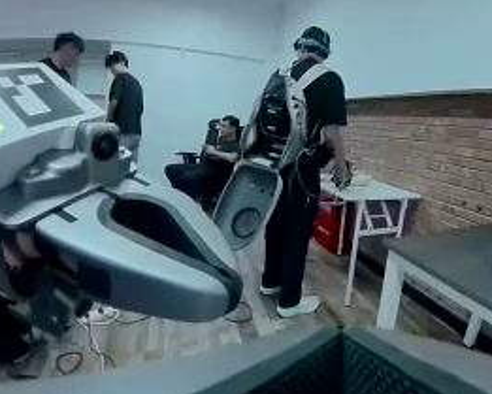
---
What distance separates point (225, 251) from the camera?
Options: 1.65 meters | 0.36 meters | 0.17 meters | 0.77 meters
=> 0.17 meters
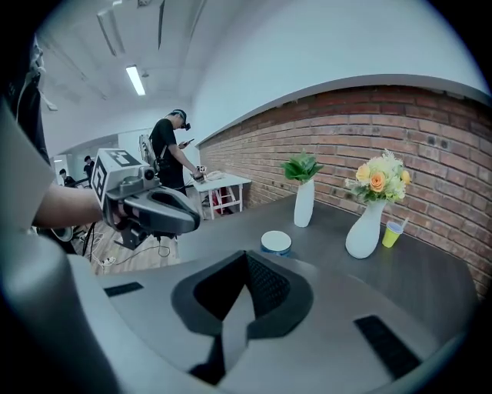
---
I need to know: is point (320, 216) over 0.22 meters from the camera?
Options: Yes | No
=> Yes
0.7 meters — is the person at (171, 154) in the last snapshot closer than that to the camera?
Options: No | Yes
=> No
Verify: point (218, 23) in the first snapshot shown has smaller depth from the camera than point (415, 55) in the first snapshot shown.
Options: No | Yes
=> No
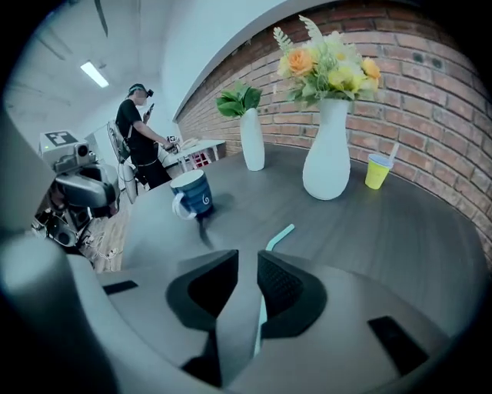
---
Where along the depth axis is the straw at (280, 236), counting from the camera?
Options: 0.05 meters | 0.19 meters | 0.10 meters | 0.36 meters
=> 0.19 meters
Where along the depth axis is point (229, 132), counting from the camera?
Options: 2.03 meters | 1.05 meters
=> 1.05 meters
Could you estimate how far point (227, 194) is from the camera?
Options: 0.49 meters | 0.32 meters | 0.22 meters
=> 0.32 meters
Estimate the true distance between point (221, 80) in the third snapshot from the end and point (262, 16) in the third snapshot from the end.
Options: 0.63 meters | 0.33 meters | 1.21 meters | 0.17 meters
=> 1.21 meters
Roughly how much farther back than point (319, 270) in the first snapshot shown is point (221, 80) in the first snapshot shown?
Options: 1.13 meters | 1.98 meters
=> 1.98 meters
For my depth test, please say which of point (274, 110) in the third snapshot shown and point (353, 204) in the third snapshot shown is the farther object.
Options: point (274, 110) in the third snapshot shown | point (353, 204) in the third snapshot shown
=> point (274, 110) in the third snapshot shown
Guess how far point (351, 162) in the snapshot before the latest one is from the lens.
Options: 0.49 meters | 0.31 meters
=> 0.49 meters
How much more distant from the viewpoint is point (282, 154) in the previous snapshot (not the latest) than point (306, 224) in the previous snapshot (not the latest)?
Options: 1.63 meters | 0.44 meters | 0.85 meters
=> 0.44 meters
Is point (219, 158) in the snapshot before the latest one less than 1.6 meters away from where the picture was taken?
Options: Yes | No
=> No
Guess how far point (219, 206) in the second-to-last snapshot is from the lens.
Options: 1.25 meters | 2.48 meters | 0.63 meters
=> 1.25 meters
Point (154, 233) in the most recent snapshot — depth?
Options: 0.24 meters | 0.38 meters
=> 0.24 meters
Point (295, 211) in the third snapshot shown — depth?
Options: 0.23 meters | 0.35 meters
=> 0.23 meters
